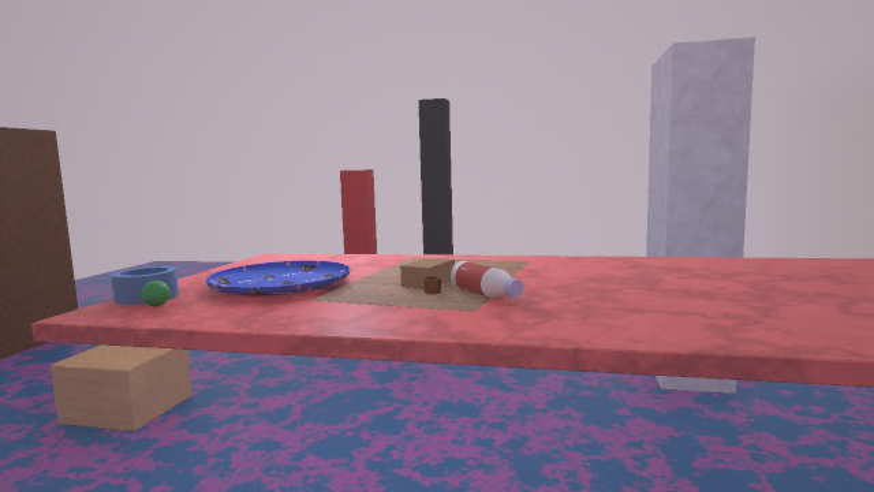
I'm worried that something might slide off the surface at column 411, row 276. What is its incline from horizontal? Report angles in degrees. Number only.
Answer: 90
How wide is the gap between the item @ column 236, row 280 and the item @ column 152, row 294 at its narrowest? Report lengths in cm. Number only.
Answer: 6.6
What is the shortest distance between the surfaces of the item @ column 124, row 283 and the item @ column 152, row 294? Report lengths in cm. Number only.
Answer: 0.9
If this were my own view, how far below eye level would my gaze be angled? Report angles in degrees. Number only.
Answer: 8
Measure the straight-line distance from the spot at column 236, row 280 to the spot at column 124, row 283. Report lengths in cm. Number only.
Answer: 20.8
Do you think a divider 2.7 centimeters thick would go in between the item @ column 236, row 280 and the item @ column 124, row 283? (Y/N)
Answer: Y
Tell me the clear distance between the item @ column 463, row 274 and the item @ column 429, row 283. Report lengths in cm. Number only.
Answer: 2.0
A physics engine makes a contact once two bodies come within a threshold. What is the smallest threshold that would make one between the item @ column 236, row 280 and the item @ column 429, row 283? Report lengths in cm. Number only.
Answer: 16.3
